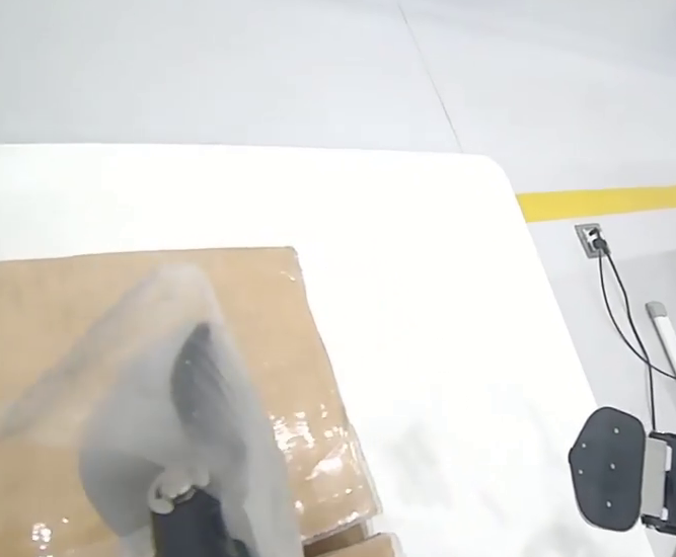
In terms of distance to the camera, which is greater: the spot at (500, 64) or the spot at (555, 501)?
The spot at (500, 64).

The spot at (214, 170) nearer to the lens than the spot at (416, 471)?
No.

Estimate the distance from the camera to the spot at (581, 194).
~1.523 m.

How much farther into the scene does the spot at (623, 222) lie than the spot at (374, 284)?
~1.123 m.

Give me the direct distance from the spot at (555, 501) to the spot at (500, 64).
~1.636 m.

